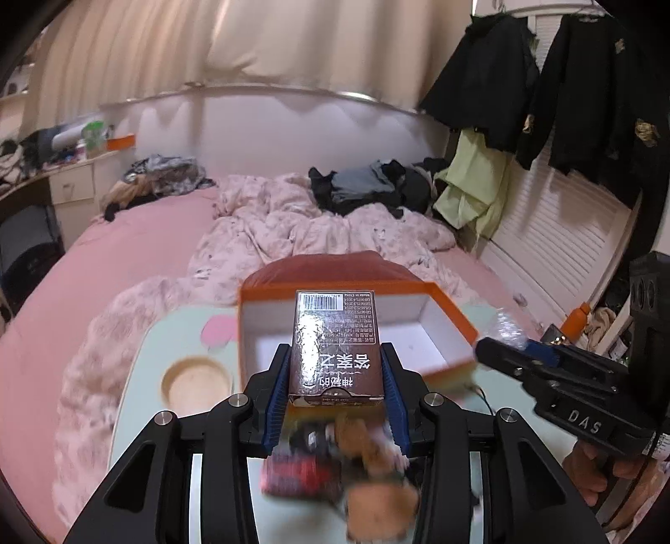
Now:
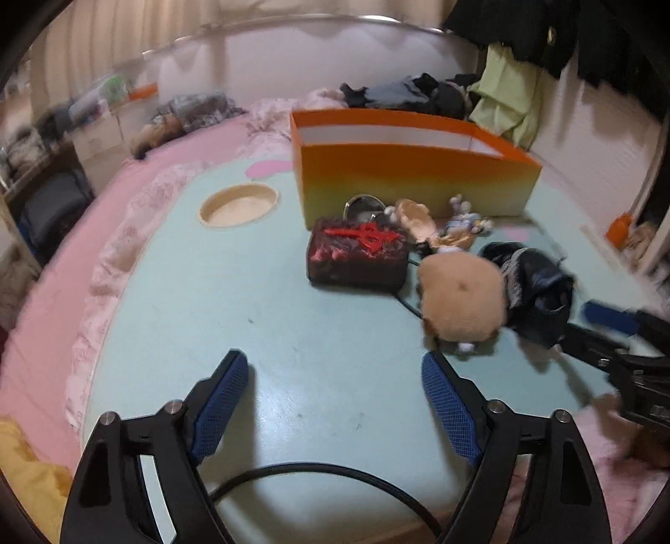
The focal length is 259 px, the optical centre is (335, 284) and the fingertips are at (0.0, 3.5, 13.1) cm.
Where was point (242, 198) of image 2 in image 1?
[200, 367]
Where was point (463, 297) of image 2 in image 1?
[376, 526]
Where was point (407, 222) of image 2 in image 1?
[343, 447]
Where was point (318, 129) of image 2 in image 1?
[263, 306]
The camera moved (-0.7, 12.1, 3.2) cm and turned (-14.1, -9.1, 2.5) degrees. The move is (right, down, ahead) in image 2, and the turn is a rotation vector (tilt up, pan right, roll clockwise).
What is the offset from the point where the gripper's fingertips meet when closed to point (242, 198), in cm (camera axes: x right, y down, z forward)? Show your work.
In image 1: (200, 367)
Lens distortion: too large to triangulate
Depth by eye ~ 24.4 cm
Right of the camera ~ -9.5 cm
Down from the camera ~ -8.9 cm
Offset = (right, down, depth) - fingertips = (-9.5, -8.9, 24.4) - (0.0, 3.5, 13.1) = (-9.5, -12.4, 11.3) cm
Between the fingers? no
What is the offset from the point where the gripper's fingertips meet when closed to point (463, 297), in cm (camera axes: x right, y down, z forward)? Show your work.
In image 1: (376, 526)
Lens distortion: too large to triangulate
Depth by eye ~ 11.4 cm
Right of the camera ~ 6.2 cm
Down from the camera ~ 0.6 cm
Offset = (right, down, depth) - fingertips = (6.2, 0.6, 11.4) - (0.0, 3.5, 13.1) = (6.2, -2.9, -1.7) cm
Between the fingers? no
